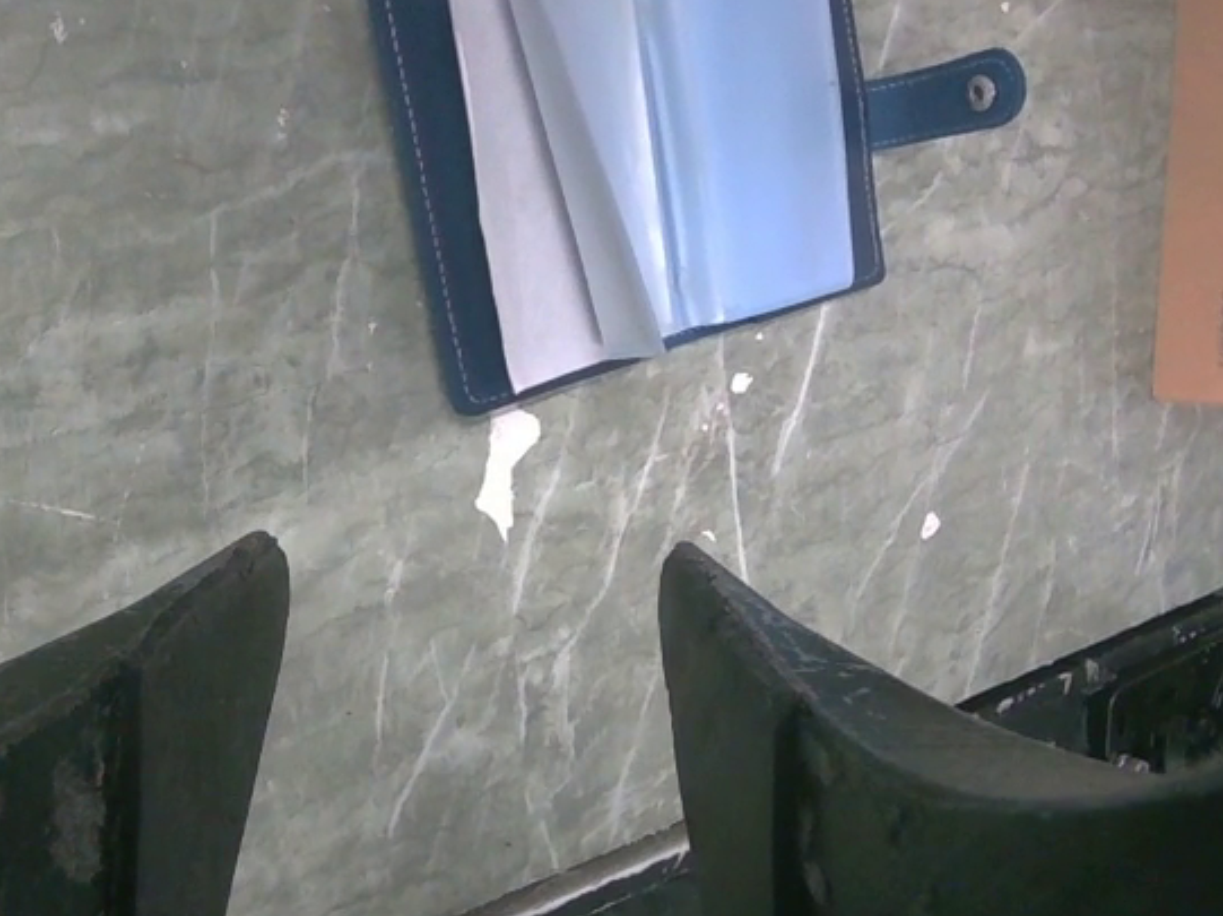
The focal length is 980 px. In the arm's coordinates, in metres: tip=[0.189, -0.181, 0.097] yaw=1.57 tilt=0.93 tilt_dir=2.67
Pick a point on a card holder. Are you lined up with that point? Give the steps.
Card holder: at (961, 96)
Going straight down, the gripper lands at: (280, 479)
Offset right in the image ≈ 0.191 m
Offset up in the image ≈ 0.106 m
Image right, in the arm's axes = (cos(yaw), sin(yaw)) = (cos(1.57), sin(1.57)) = (0.001, 1.000)
Image up, in the arm's axes = (-sin(yaw), cos(yaw)) = (-1.000, 0.001)
Move = offset right * image right + offset up * image up = 0.191 * (0.001, 1.000) + 0.106 * (-1.000, 0.001) = (-0.106, 0.191) m
Goal = tip + move = (0.189, -0.181) + (-0.106, 0.191) = (0.083, 0.010) m
Length of the move = sqrt((-0.106)^2 + 0.191^2) = 0.218 m
Lined up (within 0.02 m)? 0.218 >= 0.02, so no
